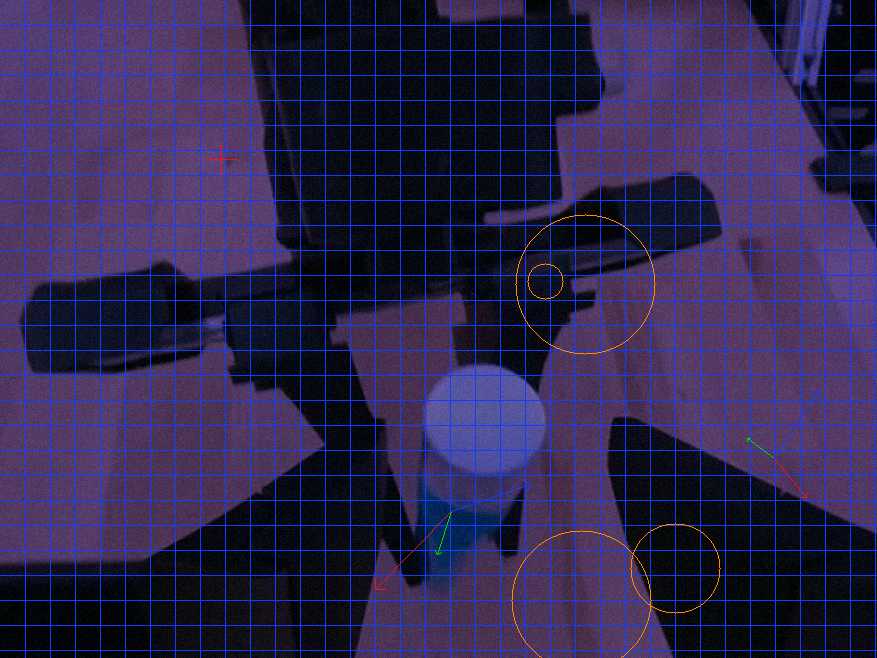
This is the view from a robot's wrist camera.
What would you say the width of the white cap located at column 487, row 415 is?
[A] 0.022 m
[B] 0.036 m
A
